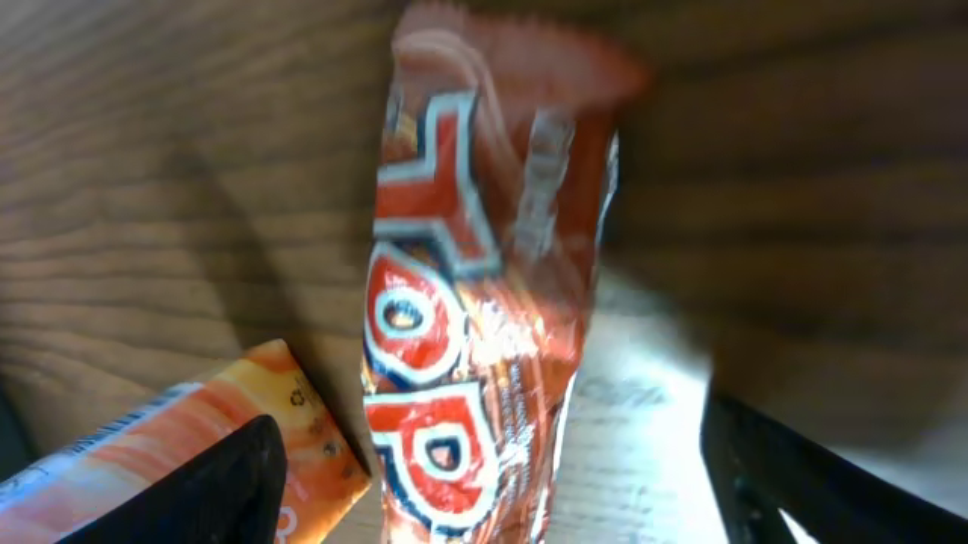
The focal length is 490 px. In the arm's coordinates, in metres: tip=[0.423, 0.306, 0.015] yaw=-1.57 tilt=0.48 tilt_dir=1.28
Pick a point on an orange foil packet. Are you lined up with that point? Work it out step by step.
Orange foil packet: pixel (511, 88)
Where the gripper would land: (478, 450)
Offset right in the picture: about 0.004 m
Offset up in the picture: about 0.065 m
Picture right, in the arm's axes = (cos(yaw), sin(yaw)) = (cos(-1.57), sin(-1.57)) = (0.001, -1.000)
Picture up, in the arm's axes = (-sin(yaw), cos(yaw)) = (1.000, 0.001)
Move = offset right * picture right + offset up * picture up = 0.004 * (0.001, -1.000) + 0.065 * (1.000, 0.001) = (0.065, -0.004) m
Target = tip + move = (0.423, 0.306) + (0.065, -0.004) = (0.488, 0.302) m
Length of the move = sqrt(0.065^2 + (-0.004)^2) = 0.065 m
Lined up (within 0.02 m)? 0.065 >= 0.02, so no
